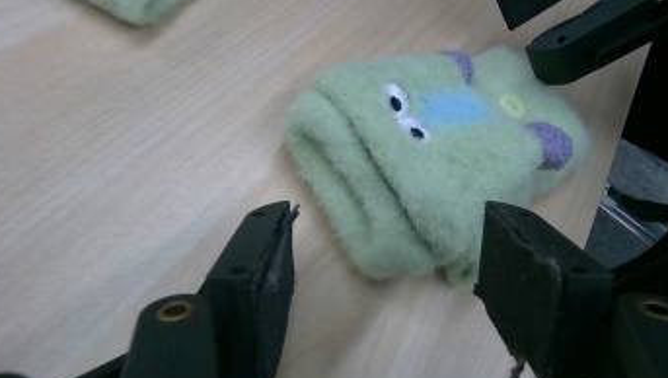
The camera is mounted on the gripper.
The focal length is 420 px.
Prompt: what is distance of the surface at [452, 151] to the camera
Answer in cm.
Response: 12.7

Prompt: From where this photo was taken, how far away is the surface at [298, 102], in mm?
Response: 130

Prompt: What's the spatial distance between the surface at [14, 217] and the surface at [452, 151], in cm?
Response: 11.9

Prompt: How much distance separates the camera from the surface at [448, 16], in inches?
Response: 7.9

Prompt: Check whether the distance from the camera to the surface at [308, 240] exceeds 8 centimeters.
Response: yes

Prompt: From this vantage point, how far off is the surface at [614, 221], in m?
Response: 1.040

